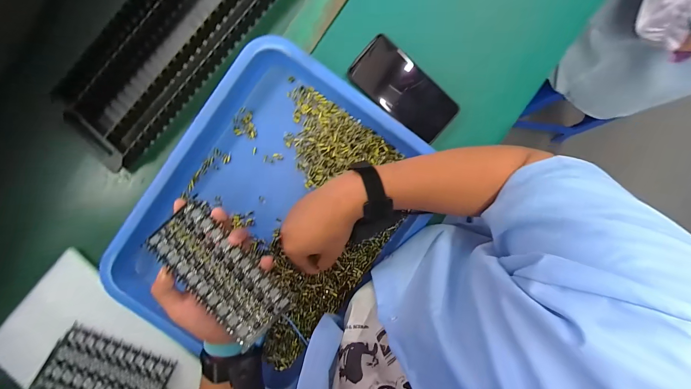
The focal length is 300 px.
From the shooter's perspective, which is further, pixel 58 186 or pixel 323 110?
pixel 58 186

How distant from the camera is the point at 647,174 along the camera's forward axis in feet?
3.518

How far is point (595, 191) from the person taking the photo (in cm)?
25.0

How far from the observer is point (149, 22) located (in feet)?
1.389

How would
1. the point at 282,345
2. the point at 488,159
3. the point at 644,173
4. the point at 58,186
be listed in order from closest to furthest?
the point at 488,159, the point at 282,345, the point at 58,186, the point at 644,173

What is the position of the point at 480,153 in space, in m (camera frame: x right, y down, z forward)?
(0.170, -0.051, 0.379)

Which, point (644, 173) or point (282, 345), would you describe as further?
point (644, 173)

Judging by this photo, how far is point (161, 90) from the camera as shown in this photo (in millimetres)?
446

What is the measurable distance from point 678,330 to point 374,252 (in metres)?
0.337

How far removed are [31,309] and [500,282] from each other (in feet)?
2.224

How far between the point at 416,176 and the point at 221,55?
335 mm

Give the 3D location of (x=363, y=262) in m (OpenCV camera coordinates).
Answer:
(0.027, 0.102, 0.451)

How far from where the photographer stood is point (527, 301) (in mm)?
192

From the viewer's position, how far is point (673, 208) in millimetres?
1066

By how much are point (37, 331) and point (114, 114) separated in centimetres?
39.1

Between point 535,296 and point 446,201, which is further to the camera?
point 446,201

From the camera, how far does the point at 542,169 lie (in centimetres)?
30.9

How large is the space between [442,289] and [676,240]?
0.566 feet

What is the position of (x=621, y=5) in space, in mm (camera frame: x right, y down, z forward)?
(483, -331, 528)

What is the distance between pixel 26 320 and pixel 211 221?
0.425 m

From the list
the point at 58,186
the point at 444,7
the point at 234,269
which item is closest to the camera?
the point at 234,269

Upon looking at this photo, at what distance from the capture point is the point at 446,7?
419 millimetres

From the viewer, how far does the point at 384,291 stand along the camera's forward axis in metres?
0.374
